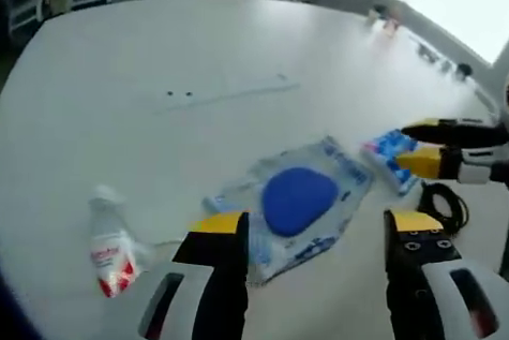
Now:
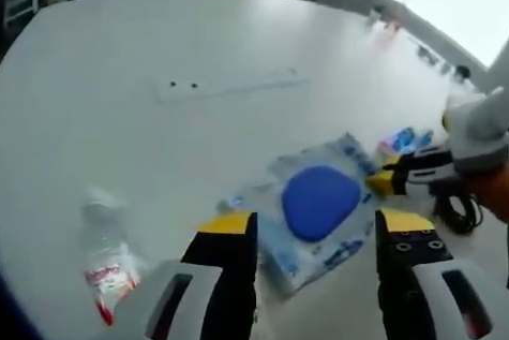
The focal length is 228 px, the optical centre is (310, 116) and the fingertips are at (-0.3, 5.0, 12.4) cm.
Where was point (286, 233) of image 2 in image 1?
[263, 228]
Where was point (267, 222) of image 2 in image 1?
[250, 220]
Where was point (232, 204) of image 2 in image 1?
[215, 201]
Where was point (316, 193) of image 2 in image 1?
[293, 192]
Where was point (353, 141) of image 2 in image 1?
[333, 143]
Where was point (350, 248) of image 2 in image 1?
[322, 244]
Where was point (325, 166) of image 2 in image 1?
[303, 167]
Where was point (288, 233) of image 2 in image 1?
[265, 228]
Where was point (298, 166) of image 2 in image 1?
[277, 167]
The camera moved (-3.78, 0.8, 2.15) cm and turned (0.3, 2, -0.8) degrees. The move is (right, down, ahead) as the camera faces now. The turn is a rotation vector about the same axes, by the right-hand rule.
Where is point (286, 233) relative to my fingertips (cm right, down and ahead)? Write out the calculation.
Same point in image 1: (263, 228)
Lens distortion: too large to triangulate
Depth by eye ≈ 19.8 cm
Right of the camera ≈ -2.3 cm
Down from the camera ≈ 11.2 cm
From the fingertips = (right, down, depth) - fingertips = (-2.3, 11.2, 19.8) - (-0.3, 5.0, 12.4) = (-2.0, 6.2, 7.4) cm
Between the fingers? no
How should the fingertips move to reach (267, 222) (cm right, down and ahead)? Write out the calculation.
Same point in image 1: (250, 220)
Lens distortion: too large to triangulate
Depth by eye ≈ 19.6 cm
Right of the camera ≈ -4.1 cm
Down from the camera ≈ 10.0 cm
From the fingertips = (right, down, depth) - fingertips = (-4.1, 10.0, 19.6) - (-0.3, 5.0, 12.4) = (-3.8, 5.0, 7.2) cm
Between the fingers? no
